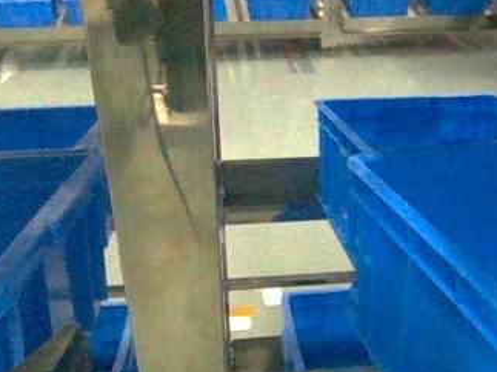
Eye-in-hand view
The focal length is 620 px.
The lateral move that lines the hand up with the crate located at (x=466, y=292) is 9.5 cm to the right.
Along the tool axis, the crate located at (x=466, y=292) sits beyond the tool tip by 22.4 cm.
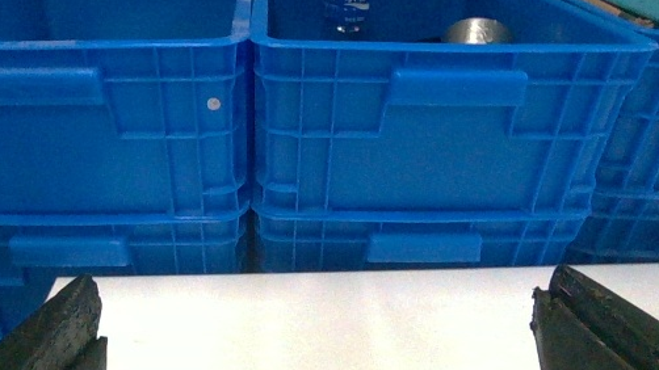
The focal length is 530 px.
The lateral move that lines the hand up with the crate located at (x=53, y=84) is 17.2 cm to the left.
Along the tool axis, the crate located at (x=53, y=84) sits beyond the tool tip by 29.4 cm.
